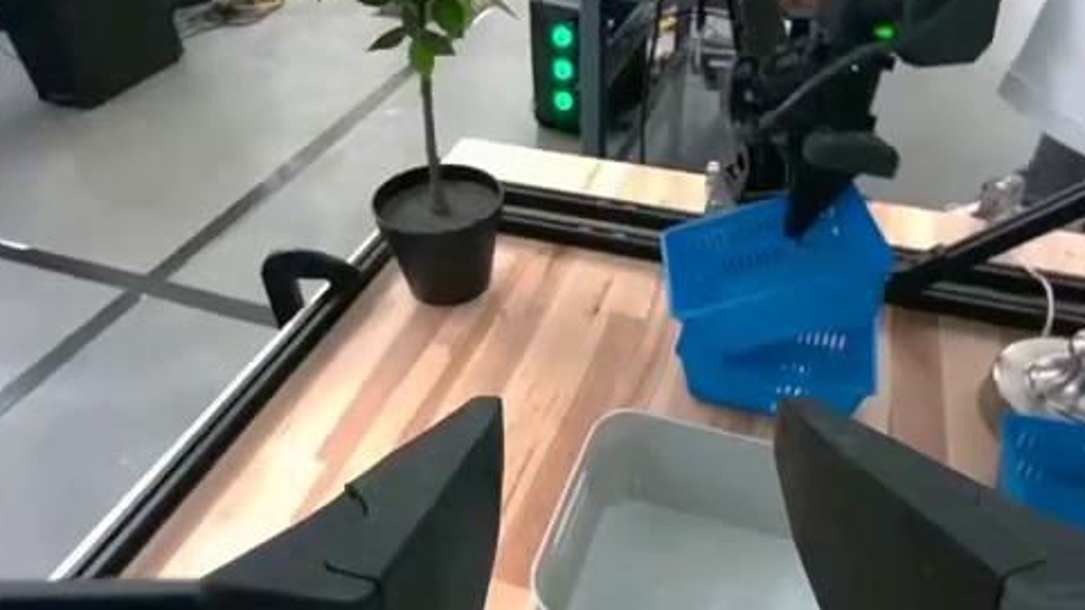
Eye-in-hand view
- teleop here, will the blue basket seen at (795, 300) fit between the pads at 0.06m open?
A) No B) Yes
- A) No
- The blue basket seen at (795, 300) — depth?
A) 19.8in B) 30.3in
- A) 19.8in
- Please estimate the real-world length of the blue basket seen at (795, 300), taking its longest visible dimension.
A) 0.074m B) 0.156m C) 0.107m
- B) 0.156m
